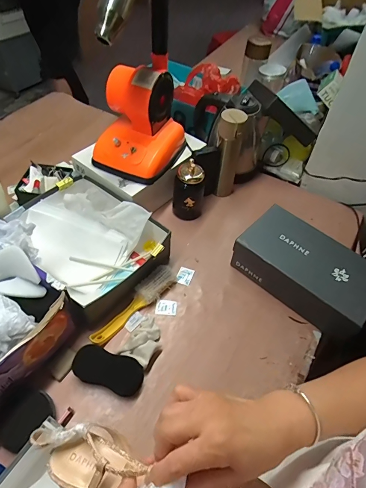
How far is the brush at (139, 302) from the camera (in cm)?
71.8
